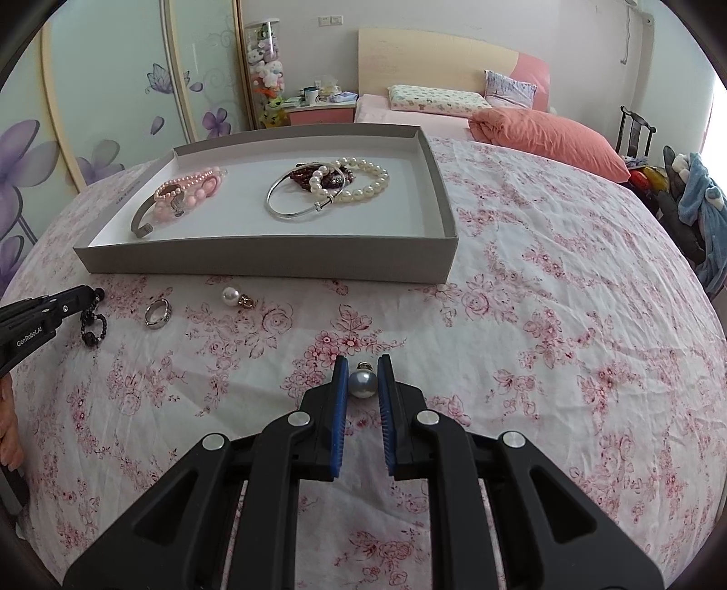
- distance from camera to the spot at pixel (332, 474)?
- 2.5 inches
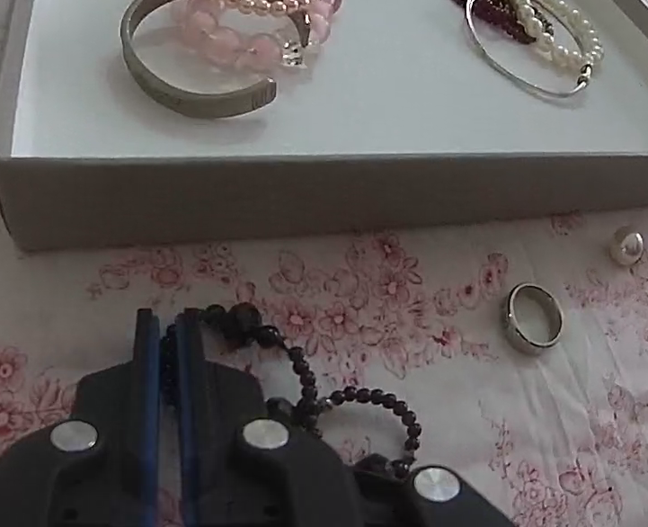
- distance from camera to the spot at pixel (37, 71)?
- 6.1 inches
